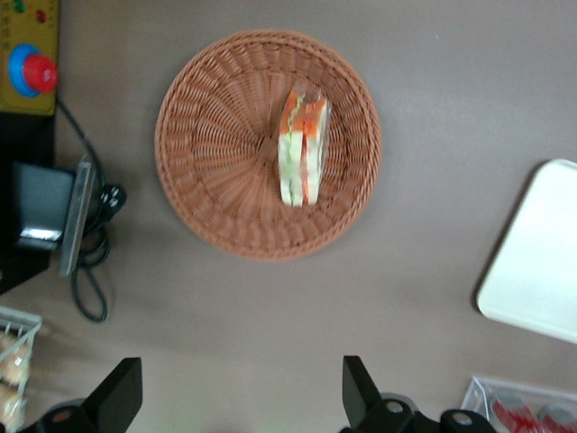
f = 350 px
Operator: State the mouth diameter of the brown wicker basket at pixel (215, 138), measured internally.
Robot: 27.6 cm
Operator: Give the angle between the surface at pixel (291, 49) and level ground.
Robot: 59°
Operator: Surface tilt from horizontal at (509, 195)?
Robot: 0°
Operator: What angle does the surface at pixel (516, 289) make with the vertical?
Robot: 89°
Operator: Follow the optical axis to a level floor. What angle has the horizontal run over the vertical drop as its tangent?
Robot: 13°
